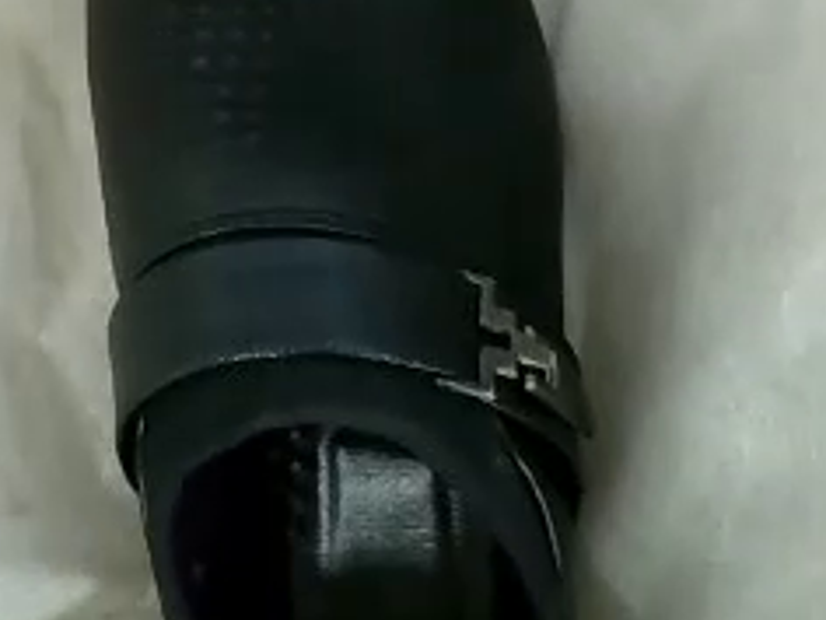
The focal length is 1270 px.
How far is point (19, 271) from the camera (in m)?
0.273
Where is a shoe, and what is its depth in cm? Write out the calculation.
Pixel: (316, 43)
Edges: (118, 305), (557, 267)
Span in the image = √((557 − 118)² + (305 − 267)²) = 441 px
True span ≈ 7.9 cm
Depth = focal length × true span ÷ span in the image = 1270 × 7.9 ÷ 441 = 22.8 cm
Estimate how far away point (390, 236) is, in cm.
20.5
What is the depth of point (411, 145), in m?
0.210
